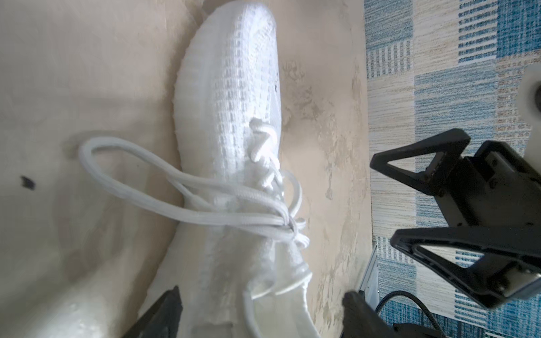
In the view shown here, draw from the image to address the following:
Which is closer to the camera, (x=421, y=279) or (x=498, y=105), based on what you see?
(x=498, y=105)

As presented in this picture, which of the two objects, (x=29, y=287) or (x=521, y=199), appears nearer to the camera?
(x=29, y=287)

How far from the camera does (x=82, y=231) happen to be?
0.10 m

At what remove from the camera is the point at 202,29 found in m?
0.14

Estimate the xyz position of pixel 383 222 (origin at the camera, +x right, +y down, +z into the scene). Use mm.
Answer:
(334, 151, 686)

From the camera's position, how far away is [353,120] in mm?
484

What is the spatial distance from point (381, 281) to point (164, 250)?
77.8 cm

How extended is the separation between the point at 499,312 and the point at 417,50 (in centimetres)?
64.0

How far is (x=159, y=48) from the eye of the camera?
5.08 inches

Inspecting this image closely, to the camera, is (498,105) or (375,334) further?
(498,105)

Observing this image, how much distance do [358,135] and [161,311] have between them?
1.681ft

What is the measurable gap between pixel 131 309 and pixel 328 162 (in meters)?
0.30

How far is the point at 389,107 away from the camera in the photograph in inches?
24.76

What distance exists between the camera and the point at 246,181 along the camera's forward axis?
0.412 ft

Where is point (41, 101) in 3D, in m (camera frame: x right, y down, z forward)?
(-0.092, -0.025, 0.087)

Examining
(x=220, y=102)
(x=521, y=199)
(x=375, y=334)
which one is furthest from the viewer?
(x=521, y=199)

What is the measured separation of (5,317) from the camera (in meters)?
0.08

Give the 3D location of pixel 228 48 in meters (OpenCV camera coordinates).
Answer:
(-0.025, -0.065, 0.131)

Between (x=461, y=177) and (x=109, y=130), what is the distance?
285 millimetres

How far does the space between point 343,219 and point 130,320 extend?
370 millimetres

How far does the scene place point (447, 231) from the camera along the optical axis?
154 millimetres

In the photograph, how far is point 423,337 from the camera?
369 millimetres

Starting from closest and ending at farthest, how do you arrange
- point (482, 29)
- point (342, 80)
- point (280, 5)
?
point (280, 5) < point (342, 80) < point (482, 29)
